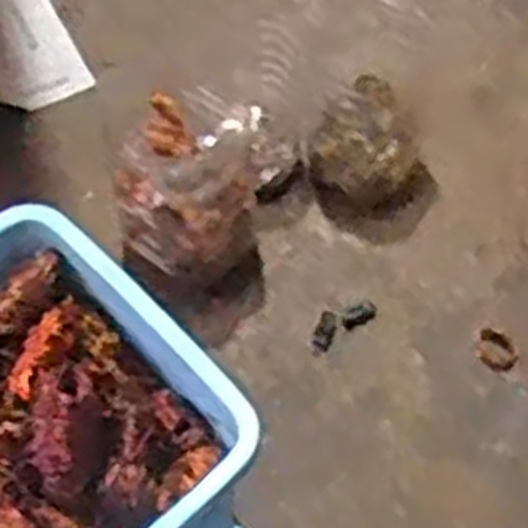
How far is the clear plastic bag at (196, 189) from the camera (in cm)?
89.9
